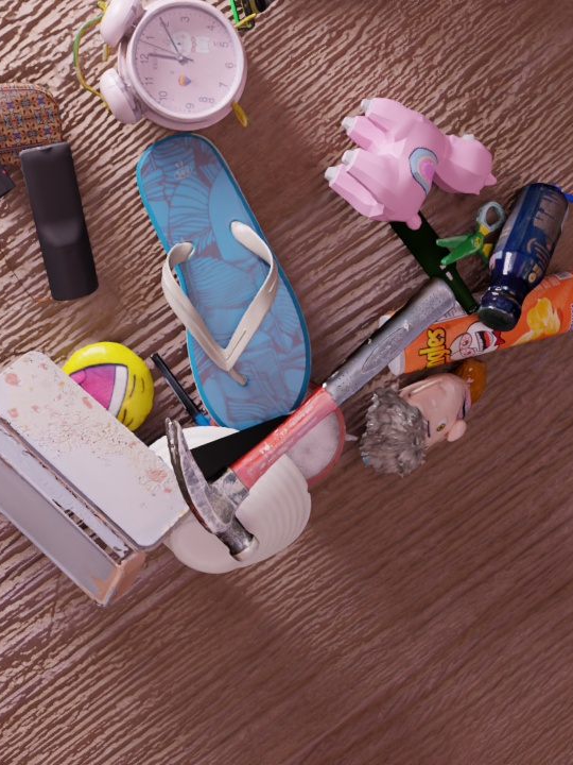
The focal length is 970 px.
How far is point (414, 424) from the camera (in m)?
0.955
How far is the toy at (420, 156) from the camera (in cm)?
93.5
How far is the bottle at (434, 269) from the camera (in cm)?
96.4
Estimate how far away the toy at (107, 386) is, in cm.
93.3
